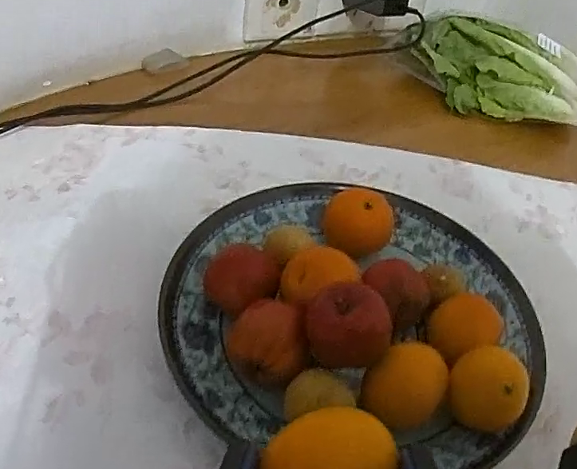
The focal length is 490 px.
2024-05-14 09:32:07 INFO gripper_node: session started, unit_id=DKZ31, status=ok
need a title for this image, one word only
Fruit
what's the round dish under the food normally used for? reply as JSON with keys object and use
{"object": "plate", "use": "holding or serving food"}
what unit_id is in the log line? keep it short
unit_id is DKZ31
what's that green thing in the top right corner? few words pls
leafy lettuce in clear plastic
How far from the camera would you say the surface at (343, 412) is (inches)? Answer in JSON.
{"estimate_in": 4.4}
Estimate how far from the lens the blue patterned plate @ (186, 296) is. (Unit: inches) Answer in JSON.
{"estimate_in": 8.3}
